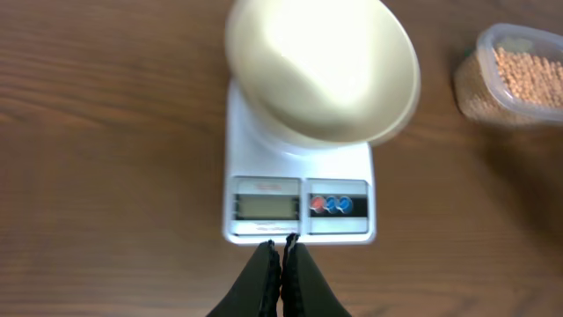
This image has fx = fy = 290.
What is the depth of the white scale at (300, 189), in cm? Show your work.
True span ≈ 15.5 cm
Edge pixels: (226, 162), (372, 166)
Span in pixels = √((372 - 226)² + (166 - 162)²) = 146 px
Distance = focal length × true span / span in pixels = 290 × 15.5 / 146 = 30.8 cm
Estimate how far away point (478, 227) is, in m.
0.34
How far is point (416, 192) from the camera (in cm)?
34.0
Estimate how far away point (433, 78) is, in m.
0.40
